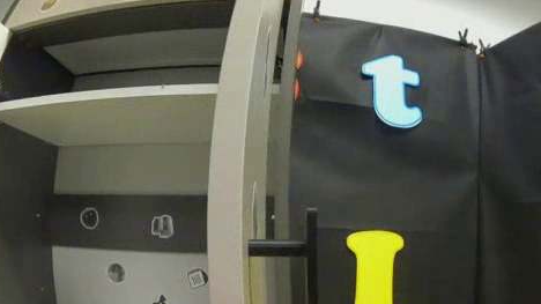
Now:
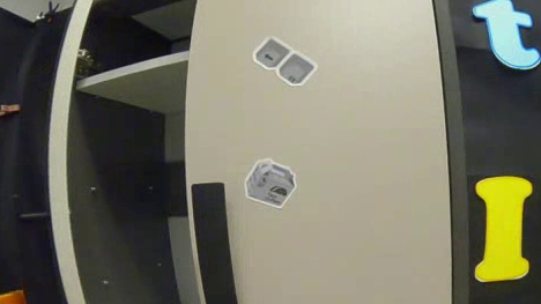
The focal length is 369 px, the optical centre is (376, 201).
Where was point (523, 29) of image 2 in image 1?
[409, 87]
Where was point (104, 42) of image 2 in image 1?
[16, 70]
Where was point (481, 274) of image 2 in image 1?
out of view
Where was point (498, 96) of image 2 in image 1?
[375, 153]
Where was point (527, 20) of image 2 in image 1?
[415, 78]
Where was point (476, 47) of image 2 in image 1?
[359, 105]
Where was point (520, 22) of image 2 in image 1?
[407, 80]
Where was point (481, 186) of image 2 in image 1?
[352, 240]
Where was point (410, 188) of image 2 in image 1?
hidden
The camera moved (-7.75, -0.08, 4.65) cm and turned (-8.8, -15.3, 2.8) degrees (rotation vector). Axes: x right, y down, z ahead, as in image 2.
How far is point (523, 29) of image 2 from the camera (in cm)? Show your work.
Same point in image 1: (409, 87)
Lens distortion: too large to triangulate
Estimated depth ~ 94.4 cm
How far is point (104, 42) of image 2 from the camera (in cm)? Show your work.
Same point in image 1: (16, 70)
Lens distortion: too large to triangulate
Estimated depth ~ 39.3 cm
